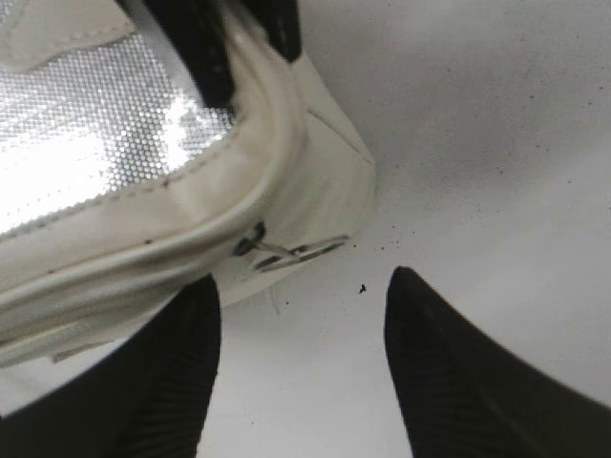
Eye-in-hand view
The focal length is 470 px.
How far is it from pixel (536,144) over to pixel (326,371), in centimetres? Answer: I get 13.6 cm.
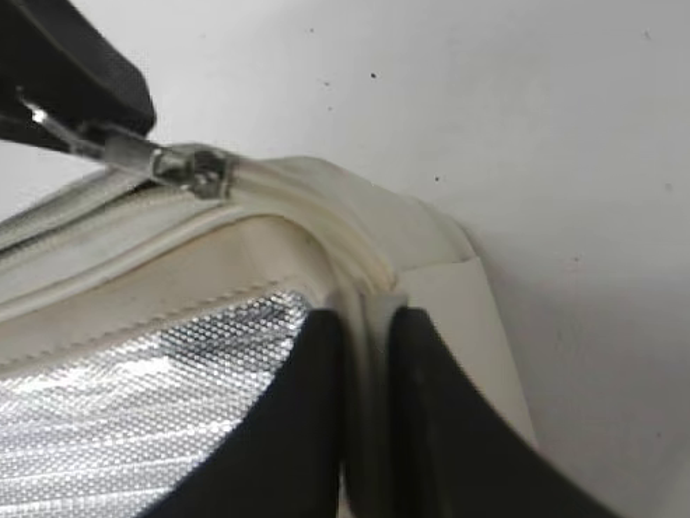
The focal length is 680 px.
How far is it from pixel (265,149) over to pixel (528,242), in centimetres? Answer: I get 10.5 cm.
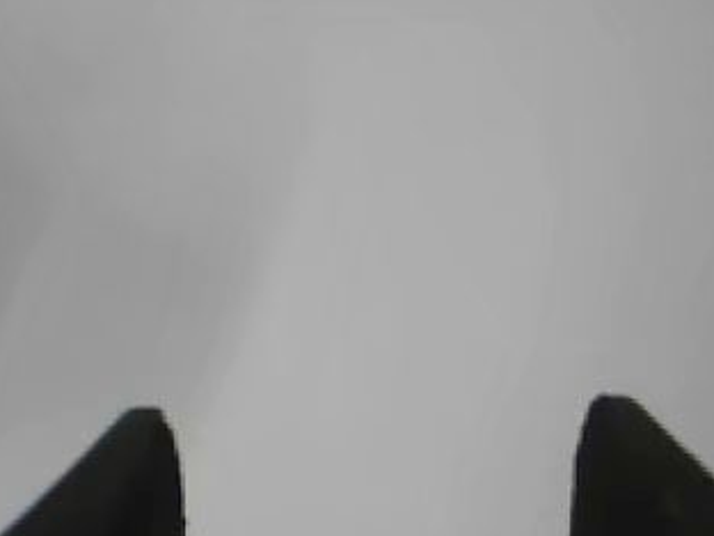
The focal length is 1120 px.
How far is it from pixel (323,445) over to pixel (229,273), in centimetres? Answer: I get 7.5 cm.
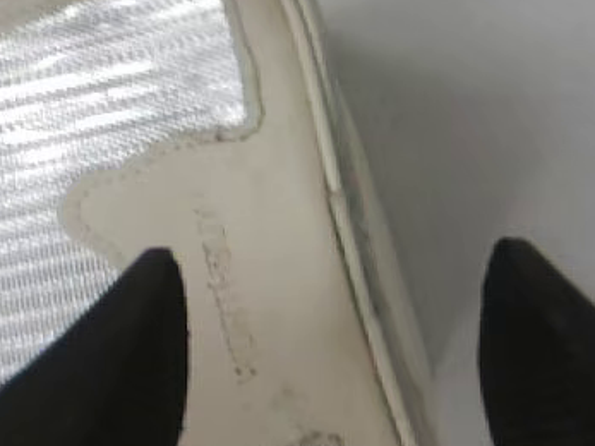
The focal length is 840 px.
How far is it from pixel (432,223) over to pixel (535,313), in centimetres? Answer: I get 22.8 cm.
